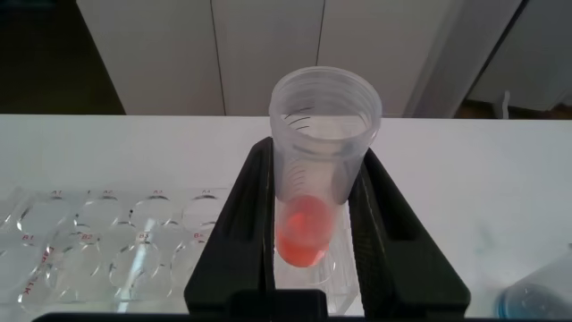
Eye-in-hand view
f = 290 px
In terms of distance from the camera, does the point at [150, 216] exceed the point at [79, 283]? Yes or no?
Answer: yes
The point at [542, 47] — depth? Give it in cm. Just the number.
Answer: 129.4
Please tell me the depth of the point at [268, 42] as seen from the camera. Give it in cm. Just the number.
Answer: 109.9
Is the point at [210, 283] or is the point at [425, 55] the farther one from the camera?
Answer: point at [425, 55]
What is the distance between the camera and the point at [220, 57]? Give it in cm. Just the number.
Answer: 115.2
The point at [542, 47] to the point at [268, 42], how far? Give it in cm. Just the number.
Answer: 124.3
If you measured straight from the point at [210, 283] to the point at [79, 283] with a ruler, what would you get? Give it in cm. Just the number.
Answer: 15.6
